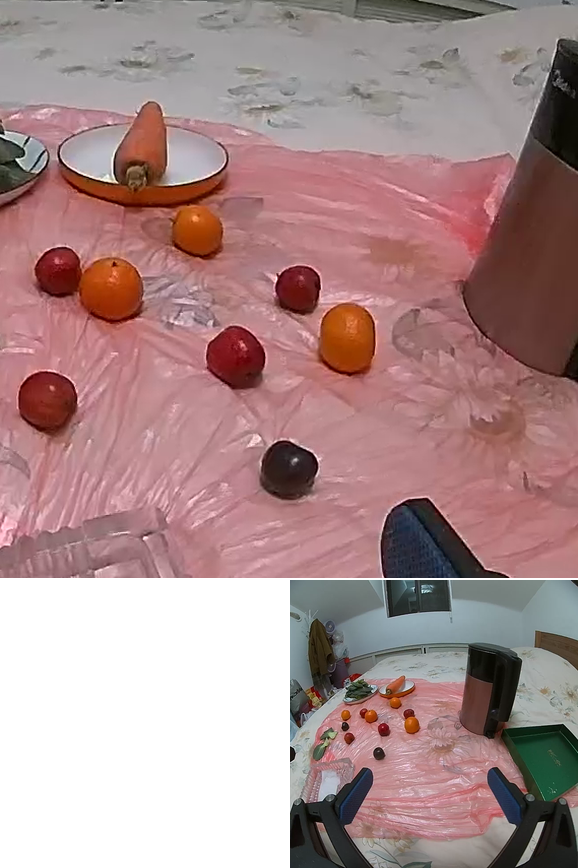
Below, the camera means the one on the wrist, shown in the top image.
(1) Could you figure out which of pixel (x=16, y=22) and the pink plastic sheet seen at (x=131, y=451) is farther away? Reply in plain English.
Solution: Of pixel (x=16, y=22) and the pink plastic sheet seen at (x=131, y=451), the camera is farther from pixel (x=16, y=22).
(2) is the carrot seen at (x=143, y=141) further away than 0.2 meters from cam
Yes or no?
Solution: yes
(3) In the actual world, the pink plastic sheet seen at (x=131, y=451) is how far from pixel (x=92, y=90)? Reply in plain English.
Solution: The segment joining the pink plastic sheet seen at (x=131, y=451) and pixel (x=92, y=90) has a length of 0.621 meters.
(4) What's the straight distance from the carrot seen at (x=143, y=141) over to the orange-rimmed plate seen at (x=192, y=166)? Reply in plain English.
Solution: The vector from the carrot seen at (x=143, y=141) to the orange-rimmed plate seen at (x=192, y=166) has a length of 0.065 meters.
(5) Camera distance of the orange-rimmed plate seen at (x=192, y=166)? Reply in plain English.
Solution: The distance between the camera and the orange-rimmed plate seen at (x=192, y=166) comes out to 0.613 meters.
(6) Does pixel (x=438, y=385) lie farther from the camera than pixel (x=45, y=16)? Yes or no?
Solution: no
